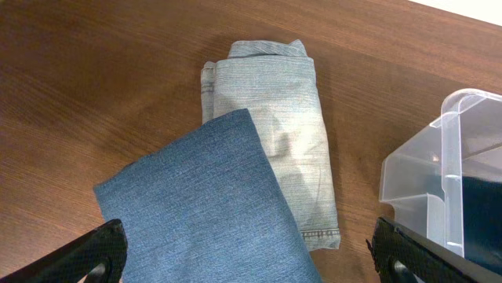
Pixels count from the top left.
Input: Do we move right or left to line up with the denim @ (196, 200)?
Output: left
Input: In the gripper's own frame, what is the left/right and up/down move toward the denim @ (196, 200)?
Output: left 1.9 inches; down 3.0 inches
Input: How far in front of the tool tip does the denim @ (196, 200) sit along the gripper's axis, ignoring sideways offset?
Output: 4.4 inches
